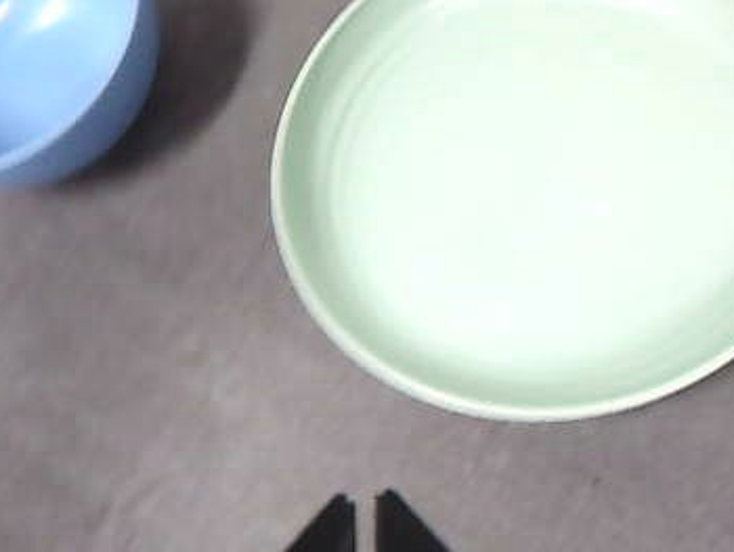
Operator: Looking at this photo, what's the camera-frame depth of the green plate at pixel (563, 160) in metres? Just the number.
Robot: 0.356
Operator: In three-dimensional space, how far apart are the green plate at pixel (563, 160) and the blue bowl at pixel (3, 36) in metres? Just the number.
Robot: 0.260
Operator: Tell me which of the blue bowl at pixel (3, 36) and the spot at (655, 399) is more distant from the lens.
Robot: blue bowl at pixel (3, 36)
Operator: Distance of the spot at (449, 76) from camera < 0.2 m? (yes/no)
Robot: no
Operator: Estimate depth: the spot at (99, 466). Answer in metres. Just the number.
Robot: 0.368
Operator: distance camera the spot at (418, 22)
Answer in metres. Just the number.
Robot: 0.388
